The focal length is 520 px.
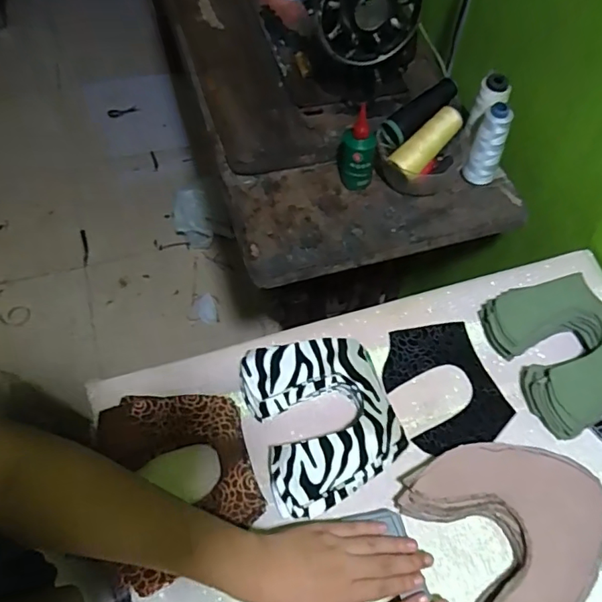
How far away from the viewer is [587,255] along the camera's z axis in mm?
631

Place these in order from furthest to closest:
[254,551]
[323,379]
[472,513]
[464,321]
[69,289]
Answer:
[69,289] > [464,321] > [323,379] > [472,513] > [254,551]

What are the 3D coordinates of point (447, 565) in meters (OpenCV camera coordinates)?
(0.137, 0.247, 0.462)

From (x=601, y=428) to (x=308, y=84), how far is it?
603mm

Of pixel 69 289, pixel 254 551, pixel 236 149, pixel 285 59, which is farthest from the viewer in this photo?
pixel 69 289

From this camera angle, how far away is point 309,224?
0.69 metres

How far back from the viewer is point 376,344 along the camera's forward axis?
578 millimetres

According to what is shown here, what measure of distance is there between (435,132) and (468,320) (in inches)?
10.14

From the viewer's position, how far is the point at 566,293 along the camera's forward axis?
1.828 ft

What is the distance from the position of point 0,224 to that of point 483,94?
55.99 inches

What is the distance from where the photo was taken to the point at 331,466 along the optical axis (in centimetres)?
47.8

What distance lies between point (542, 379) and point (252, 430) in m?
0.31

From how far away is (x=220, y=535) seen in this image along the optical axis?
0.40m

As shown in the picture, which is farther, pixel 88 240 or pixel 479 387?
pixel 88 240

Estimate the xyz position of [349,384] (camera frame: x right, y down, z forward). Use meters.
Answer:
(0.051, 0.086, 0.530)

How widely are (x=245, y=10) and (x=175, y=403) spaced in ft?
2.22

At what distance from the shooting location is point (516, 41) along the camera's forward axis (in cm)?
70.5

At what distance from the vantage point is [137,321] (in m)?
1.42

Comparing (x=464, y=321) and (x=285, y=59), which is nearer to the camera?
(x=464, y=321)

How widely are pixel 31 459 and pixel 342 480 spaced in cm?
24.9

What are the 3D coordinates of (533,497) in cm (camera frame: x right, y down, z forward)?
(21.9, 18.5, 46.0)

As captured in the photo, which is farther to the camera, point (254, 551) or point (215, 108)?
point (215, 108)

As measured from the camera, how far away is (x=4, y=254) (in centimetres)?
159.1
